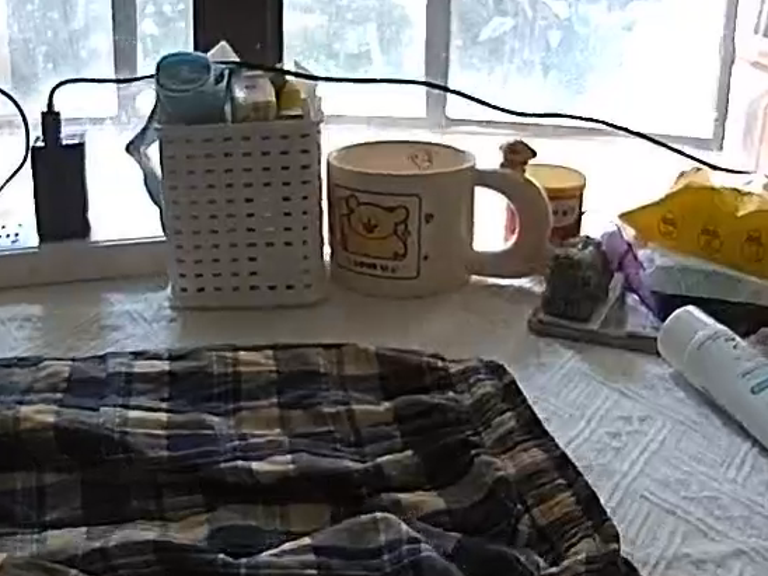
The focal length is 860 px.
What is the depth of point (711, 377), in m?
0.397
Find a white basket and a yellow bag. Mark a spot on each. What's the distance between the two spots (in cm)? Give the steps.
White basket: at (245, 243), depth ≈ 51.1 cm
Yellow bag: at (743, 223), depth ≈ 47.0 cm
Difference in the image plane ≈ 29.9 cm
Depth difference = 51.1 - 47.0 = 4.1 cm
Distance = sqrt(difference in the image plane^2 + depth difference^2) = sqrt(29.9^2 + 4.1^2) = 30.2 cm
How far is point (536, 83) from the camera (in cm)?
204.6
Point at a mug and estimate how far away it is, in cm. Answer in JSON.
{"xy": [401, 198], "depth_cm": 50.9}
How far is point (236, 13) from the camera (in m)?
0.589
